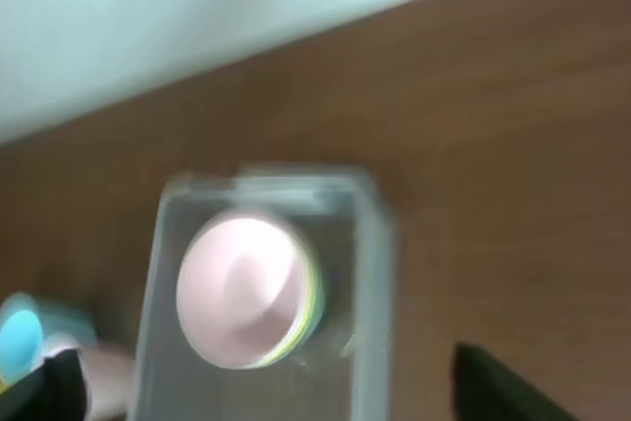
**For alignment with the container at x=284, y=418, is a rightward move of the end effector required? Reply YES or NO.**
YES

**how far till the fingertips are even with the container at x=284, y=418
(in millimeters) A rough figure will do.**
Something like 252 millimeters.

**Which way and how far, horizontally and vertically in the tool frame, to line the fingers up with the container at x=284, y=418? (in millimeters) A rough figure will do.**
The gripper should go 22 millimeters to the right and 298 millimeters down.

